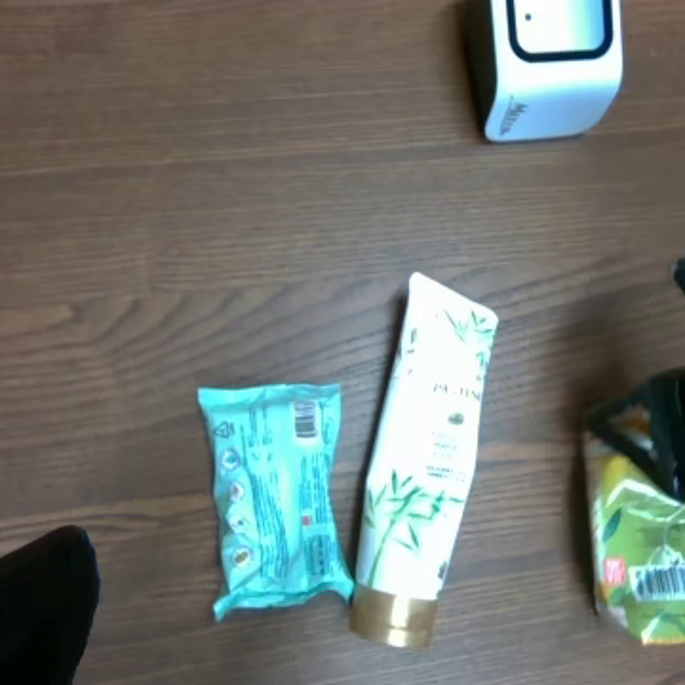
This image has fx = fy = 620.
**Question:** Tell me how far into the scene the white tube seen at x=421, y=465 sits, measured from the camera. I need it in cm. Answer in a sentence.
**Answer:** From where the picture was taken, the white tube seen at x=421, y=465 is about 36.4 centimeters away.

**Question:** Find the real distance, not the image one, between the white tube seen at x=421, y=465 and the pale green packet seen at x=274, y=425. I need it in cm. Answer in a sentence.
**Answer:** The 3D distance between the white tube seen at x=421, y=465 and the pale green packet seen at x=274, y=425 comes to 8.9 centimeters.

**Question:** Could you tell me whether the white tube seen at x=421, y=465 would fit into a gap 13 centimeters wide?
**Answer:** Yes.

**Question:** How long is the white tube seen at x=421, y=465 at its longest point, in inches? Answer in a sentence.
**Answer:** In the real world, the longest dimension of the white tube seen at x=421, y=465 is about 8.2 inches.

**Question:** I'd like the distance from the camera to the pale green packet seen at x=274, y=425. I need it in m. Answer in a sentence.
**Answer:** The camera is separated from the pale green packet seen at x=274, y=425 by 0.365 meters.

